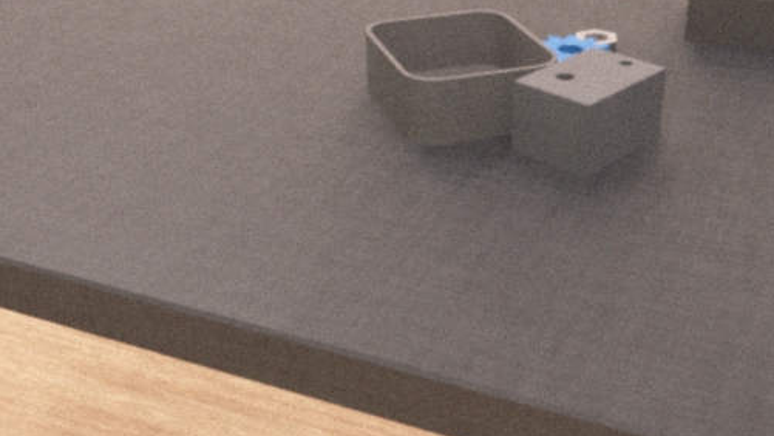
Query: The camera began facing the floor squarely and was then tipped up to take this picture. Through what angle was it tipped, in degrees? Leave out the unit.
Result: 61
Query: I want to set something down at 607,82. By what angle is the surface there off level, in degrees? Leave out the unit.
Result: 0
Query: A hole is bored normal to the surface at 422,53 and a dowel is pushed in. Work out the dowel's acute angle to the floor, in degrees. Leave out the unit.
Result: 0
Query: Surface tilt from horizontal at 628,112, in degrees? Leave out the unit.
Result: 90
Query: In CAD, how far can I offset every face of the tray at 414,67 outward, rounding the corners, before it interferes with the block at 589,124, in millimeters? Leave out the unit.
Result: 5
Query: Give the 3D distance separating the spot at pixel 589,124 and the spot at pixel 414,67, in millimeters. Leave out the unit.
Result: 168
